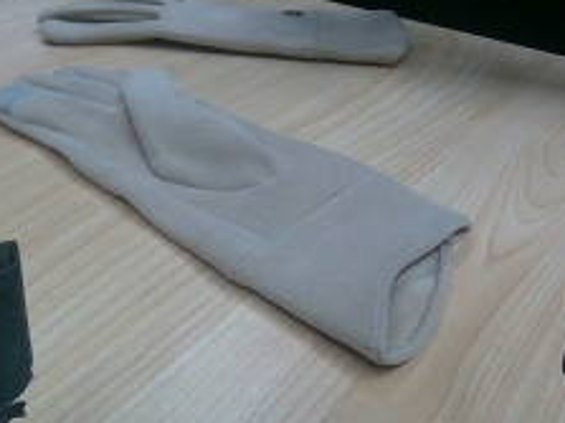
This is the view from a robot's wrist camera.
Prompt: At what distance from the camera does pixel (378,312) appear (cm)?
Response: 17.9

Prompt: What's the camera depth reading for pixel (426,84) (cm)?
Response: 33.7

Prompt: Could you work out the distance between pixel (561,295) and pixel (378,312) (cm)?
Response: 6.5

Prompt: In this picture, how far from the camera is pixel (145,264) (cm)?
Response: 19.3

Prompt: Could you estimate how far pixel (279,360) is from the camera (cm)?
Response: 16.2

Prompt: What's the distance to pixel (201,120) from the camera position (cm)?
Response: 25.0

